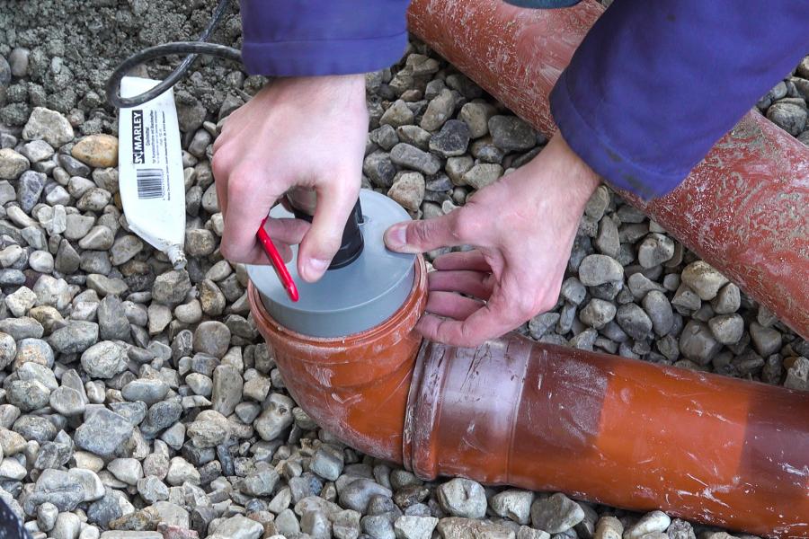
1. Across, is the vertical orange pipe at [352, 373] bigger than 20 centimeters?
No.
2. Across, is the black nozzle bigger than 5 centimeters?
No.
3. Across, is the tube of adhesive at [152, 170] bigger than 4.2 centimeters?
Yes.
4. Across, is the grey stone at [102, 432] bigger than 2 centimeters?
Yes.
